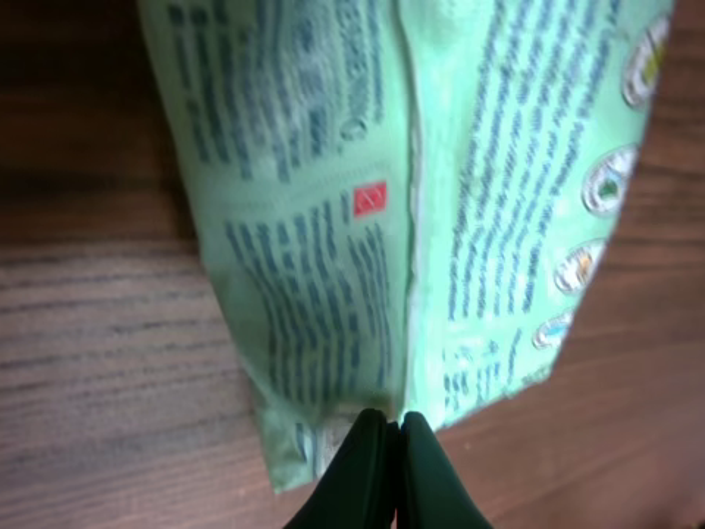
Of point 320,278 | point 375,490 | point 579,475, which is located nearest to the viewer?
point 375,490

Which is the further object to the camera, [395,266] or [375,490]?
[395,266]

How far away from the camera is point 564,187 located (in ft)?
0.353

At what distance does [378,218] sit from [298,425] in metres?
0.057

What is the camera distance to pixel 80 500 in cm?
11.2

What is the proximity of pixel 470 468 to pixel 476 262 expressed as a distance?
10.4cm

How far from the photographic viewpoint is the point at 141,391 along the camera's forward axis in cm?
10.2

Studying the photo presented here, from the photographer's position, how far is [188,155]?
0.077 meters

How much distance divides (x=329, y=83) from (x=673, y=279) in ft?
0.477

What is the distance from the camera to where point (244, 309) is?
0.095 metres

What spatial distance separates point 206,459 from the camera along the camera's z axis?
0.120m

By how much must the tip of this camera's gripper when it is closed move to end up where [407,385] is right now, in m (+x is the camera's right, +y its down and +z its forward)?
(0.008, -0.003, 0.025)

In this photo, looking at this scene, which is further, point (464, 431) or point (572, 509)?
point (572, 509)

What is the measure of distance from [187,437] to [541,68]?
111 millimetres

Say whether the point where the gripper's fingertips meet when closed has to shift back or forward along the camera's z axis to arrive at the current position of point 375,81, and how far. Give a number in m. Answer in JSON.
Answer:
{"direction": "back", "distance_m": 0.017}

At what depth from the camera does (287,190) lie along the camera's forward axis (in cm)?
8.3

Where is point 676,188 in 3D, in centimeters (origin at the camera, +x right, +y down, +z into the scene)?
(9.3, -2.2, 13.0)

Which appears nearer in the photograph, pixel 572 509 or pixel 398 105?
pixel 398 105

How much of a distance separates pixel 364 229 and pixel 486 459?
12.8 centimetres

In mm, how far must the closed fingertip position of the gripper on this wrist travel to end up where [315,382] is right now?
20

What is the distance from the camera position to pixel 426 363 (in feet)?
0.395

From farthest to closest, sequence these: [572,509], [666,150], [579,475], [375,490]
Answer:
[572,509] > [579,475] > [666,150] > [375,490]

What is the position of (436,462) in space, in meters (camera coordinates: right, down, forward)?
(0.013, 0.029, 0.070)

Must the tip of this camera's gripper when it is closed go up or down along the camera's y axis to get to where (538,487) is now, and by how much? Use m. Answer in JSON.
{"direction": "down", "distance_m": 0.069}

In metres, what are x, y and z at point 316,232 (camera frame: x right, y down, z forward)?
(-0.006, -0.006, 0.089)

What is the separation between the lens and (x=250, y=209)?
0.083 metres

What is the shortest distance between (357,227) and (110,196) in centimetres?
4.2
